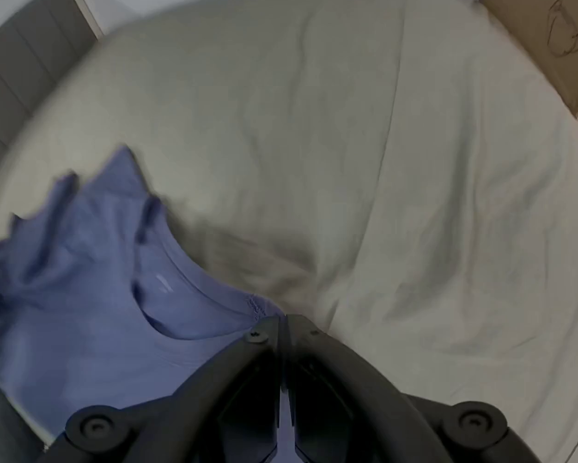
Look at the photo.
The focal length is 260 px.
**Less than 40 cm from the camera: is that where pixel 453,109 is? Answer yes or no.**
Yes.

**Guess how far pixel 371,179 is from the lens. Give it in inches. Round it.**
10 in or so.

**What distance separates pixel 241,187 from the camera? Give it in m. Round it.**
It's about 0.27 m away.

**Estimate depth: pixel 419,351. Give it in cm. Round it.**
I'd estimate 19 cm.

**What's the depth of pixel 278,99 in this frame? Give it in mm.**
321 mm.

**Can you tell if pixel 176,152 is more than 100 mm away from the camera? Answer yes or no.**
Yes.

